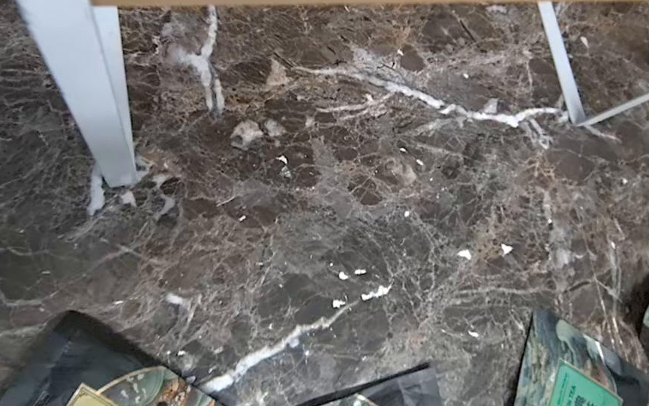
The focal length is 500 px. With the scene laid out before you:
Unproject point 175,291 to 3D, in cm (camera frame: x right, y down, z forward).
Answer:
(-6.8, 3.7, 23.9)

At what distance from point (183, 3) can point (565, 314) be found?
0.926ft

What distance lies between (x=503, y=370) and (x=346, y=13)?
21.0 cm

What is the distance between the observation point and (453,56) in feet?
1.013

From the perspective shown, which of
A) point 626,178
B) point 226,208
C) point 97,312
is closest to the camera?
point 97,312

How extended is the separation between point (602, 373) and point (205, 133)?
0.257 metres

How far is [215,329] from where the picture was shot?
24.2cm

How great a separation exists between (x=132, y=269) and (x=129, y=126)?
2.45 inches

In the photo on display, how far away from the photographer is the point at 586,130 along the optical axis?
332mm

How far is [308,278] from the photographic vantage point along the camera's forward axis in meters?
0.258

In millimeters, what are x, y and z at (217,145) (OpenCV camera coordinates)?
(-53, -28, 255)

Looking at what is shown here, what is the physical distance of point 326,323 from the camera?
25.7 centimetres

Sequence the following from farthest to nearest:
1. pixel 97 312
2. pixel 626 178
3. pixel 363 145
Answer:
1. pixel 626 178
2. pixel 363 145
3. pixel 97 312

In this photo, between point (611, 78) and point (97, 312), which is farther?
point (611, 78)

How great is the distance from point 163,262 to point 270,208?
0.182 feet

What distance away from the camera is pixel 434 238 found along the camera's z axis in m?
0.284

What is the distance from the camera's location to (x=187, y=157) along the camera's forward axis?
25.0 cm

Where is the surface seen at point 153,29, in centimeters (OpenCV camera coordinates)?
(-8.7, -8.4, 25.5)

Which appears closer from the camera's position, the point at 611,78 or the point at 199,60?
the point at 199,60

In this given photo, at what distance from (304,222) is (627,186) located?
22.9 cm

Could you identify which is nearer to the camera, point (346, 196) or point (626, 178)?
point (346, 196)

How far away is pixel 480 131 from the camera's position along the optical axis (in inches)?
12.03

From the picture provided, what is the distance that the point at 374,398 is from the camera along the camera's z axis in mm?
256
